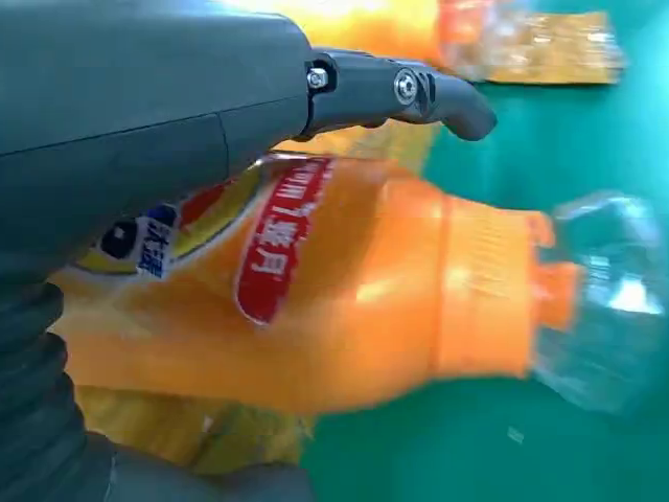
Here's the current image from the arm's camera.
the spot at pixel (462,157) z-depth (inches): 8.8
line length the spot at pixel (524,121) to the spot at pixel (658,136) (inches): 2.6
point-to-point distance the spot at pixel (528,392)–the spot at pixel (582,186) (inches): 4.3
3D dist the spot at pixel (574,166) to the spot at pixel (462,157) (inches): 2.1
shallower of the spot at pixel (524,121) and the spot at pixel (528,392): spot at pixel (528,392)
depth excess of the spot at pixel (645,35) over the spot at pixel (658,136) (inches): 2.2
the spot at pixel (582,186) depth value (inches): 7.7
measured depth of the spot at pixel (574,166) (inches): 8.1
